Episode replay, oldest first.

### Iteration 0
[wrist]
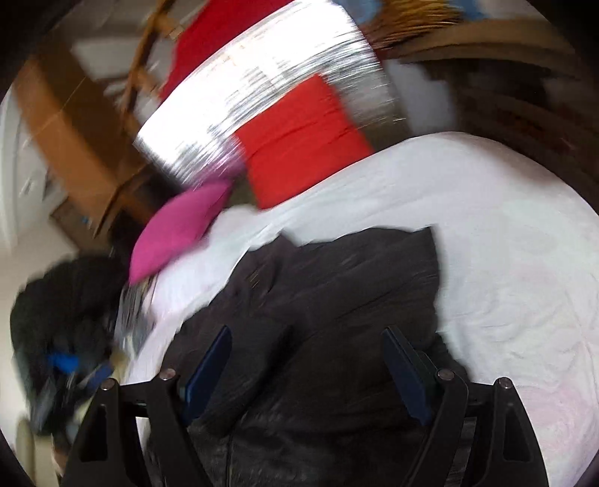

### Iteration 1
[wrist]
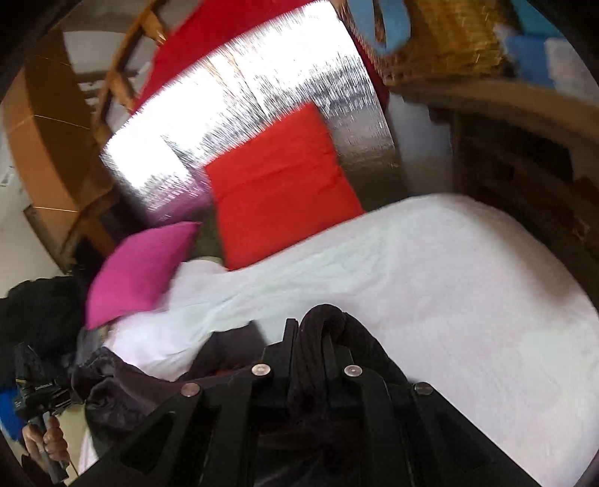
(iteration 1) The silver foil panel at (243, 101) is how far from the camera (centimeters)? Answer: 54
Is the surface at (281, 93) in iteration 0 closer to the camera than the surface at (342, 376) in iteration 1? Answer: No
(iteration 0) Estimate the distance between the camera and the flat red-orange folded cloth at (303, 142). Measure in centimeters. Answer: 62
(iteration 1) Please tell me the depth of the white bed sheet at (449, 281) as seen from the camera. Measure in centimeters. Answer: 28
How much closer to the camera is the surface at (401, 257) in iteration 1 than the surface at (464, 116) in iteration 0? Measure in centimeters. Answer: 21
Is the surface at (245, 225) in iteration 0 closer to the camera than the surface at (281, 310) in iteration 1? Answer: No
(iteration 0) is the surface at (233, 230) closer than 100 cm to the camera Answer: Yes
